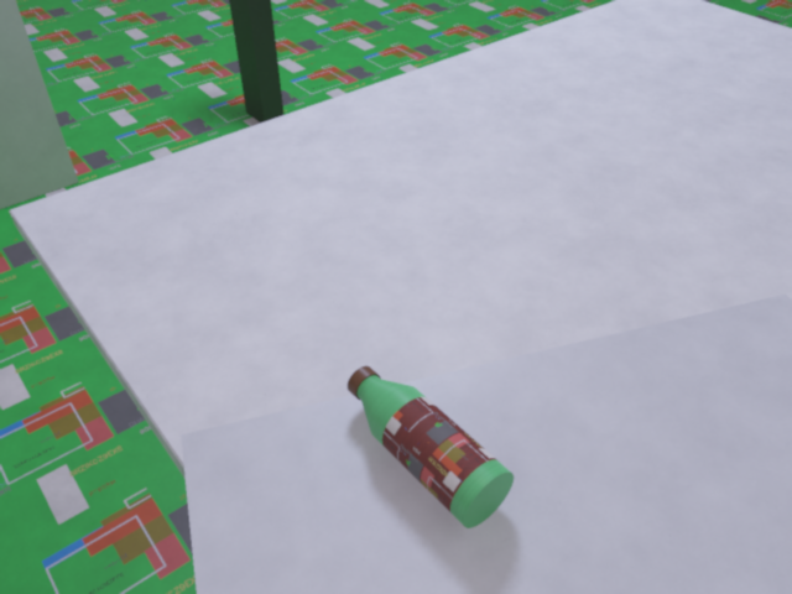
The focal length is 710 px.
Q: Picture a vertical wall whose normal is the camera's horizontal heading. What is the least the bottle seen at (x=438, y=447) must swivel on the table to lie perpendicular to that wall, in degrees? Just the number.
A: 40
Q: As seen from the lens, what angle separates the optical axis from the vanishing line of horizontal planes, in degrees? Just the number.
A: 42
